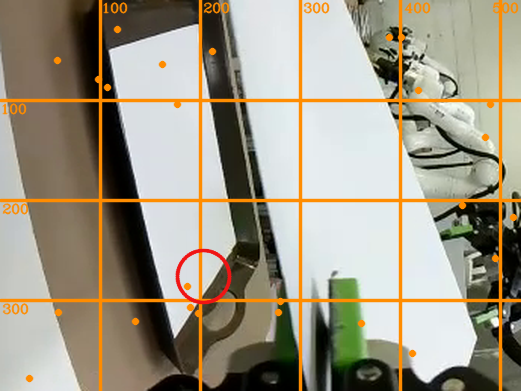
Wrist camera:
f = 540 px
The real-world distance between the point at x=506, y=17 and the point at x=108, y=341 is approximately 412 cm.
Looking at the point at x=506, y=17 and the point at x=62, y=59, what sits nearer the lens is the point at x=62, y=59.
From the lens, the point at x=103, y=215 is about 45 cm away.
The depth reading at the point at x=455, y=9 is 382 cm.
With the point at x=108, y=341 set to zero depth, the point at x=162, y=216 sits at 10 cm.
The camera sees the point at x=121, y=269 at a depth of 47 cm.
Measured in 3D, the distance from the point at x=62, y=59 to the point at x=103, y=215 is 13 cm.
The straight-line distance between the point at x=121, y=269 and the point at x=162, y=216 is 8 cm.
